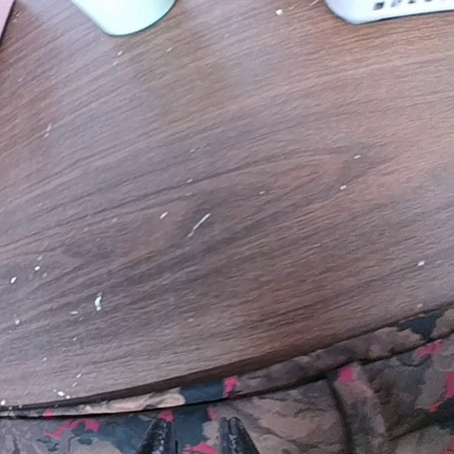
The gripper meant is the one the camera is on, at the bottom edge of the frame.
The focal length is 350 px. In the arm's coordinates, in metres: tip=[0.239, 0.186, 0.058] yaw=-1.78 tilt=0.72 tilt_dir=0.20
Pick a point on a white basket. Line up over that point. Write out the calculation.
White basket: at (369, 14)
Going straight down, the gripper lands at: (236, 400)
Error right in the picture ≈ 0.090 m
Error up in the picture ≈ 0.180 m
Picture right, in the arm's axes = (cos(yaw), sin(yaw)) = (cos(-1.78), sin(-1.78)) = (-0.208, -0.978)
Picture up, in the arm's axes = (-sin(yaw), cos(yaw)) = (0.978, -0.208)
Move = error right * picture right + error up * picture up = 0.090 * (-0.208, -0.978) + 0.180 * (0.978, -0.208) = (0.157, -0.125) m
Target = tip + move = (0.239, 0.186) + (0.157, -0.125) = (0.396, 0.061) m
Distance to move = sqrt(0.157^2 + (-0.125)^2) = 0.201 m
Lined up already (within 0.02 m)? 0.201 >= 0.02, so no
